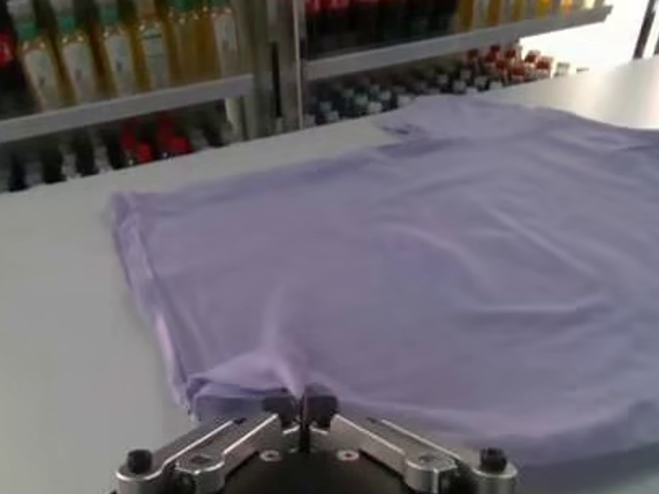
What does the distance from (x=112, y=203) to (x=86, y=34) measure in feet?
2.013

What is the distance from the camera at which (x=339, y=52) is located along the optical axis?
1.191 meters

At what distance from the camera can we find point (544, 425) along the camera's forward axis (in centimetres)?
28.5

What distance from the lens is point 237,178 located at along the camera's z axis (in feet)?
1.823

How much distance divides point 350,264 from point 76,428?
23.2 cm

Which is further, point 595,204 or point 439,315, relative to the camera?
point 595,204

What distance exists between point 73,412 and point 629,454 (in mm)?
312

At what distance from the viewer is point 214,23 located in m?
1.045

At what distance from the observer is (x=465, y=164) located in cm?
57.9

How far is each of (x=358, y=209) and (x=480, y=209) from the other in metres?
0.109

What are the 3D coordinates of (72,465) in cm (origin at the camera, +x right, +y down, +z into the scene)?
(-14.1, 12.0, 27.2)

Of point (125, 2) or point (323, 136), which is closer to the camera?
point (323, 136)

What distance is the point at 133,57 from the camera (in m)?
1.004

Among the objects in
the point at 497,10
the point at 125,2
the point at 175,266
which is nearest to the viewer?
the point at 175,266

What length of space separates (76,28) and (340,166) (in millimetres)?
674

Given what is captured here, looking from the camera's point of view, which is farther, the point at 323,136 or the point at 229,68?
the point at 229,68

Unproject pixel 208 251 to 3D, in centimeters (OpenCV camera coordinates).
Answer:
(-10.4, 0.4, 44.4)

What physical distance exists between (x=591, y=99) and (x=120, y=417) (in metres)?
0.697

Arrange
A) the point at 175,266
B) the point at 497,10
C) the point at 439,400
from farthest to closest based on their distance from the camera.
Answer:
1. the point at 497,10
2. the point at 175,266
3. the point at 439,400

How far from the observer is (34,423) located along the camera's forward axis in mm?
294

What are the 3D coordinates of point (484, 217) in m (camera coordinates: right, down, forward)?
(0.135, -0.025, 0.489)

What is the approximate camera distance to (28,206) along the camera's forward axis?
517mm

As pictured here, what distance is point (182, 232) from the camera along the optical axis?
0.469 m
